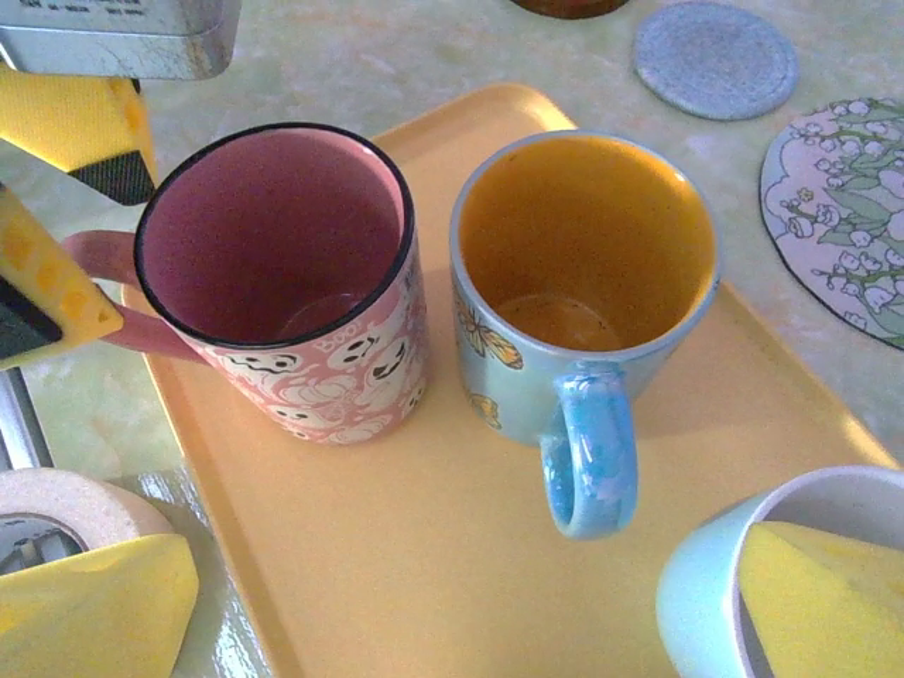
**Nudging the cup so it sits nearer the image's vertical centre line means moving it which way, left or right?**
Right

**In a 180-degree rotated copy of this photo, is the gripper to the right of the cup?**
No

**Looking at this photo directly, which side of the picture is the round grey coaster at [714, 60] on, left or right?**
Right

